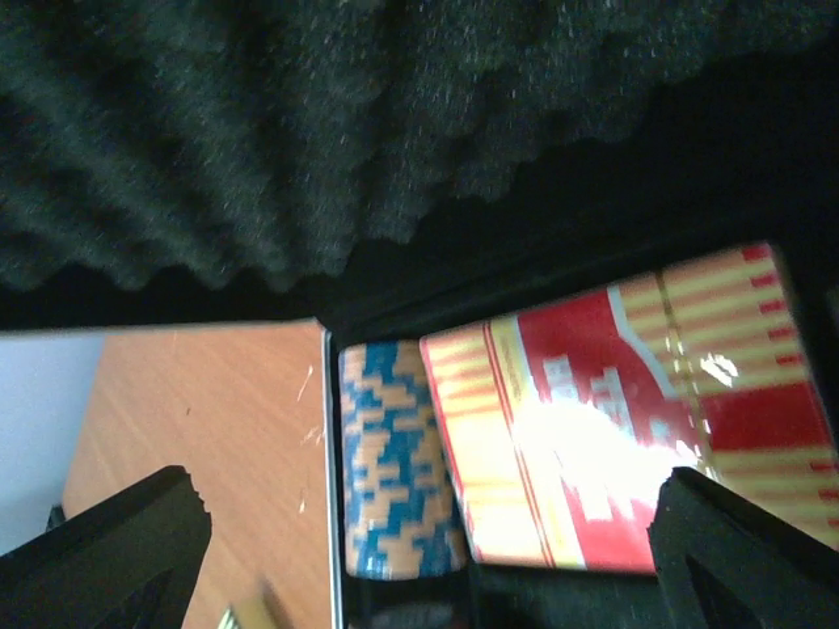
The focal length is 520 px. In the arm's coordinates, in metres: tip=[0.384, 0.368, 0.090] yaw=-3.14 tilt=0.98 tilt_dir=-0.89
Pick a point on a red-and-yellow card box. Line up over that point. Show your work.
Red-and-yellow card box: at (572, 402)
Spot straight below the gripper: (553, 484)
Gap right in the picture ≈ 0.009 m
Gap up in the picture ≈ 0.019 m
Picture right, in the arm's axes = (cos(yaw), sin(yaw)) = (cos(-3.14), sin(-3.14)) = (-1.000, -0.002)
Picture up, in the arm's axes = (-sin(yaw), cos(yaw)) = (0.002, -1.000)
Move = gap right · picture right + gap up · picture up = 0.009 · (-1.000, -0.002) + 0.019 · (0.002, -1.000) = (-0.009, -0.019) m
Target = tip + move = (0.384, 0.368) + (-0.009, -0.019) = (0.375, 0.349) m
Length of the move = √((-0.009)² + (-0.019)²) = 0.021 m
Lined up before the move (within 0.02 m)? 0.021 ≥ 0.02, so no
